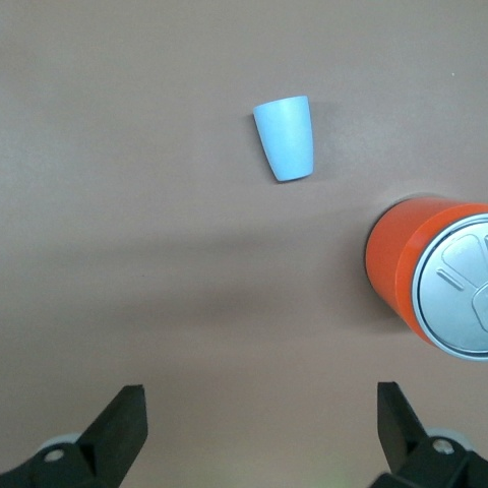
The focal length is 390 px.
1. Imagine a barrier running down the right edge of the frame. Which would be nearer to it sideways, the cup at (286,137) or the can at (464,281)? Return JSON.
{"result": "the can"}
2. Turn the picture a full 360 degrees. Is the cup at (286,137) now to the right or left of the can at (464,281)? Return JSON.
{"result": "left"}
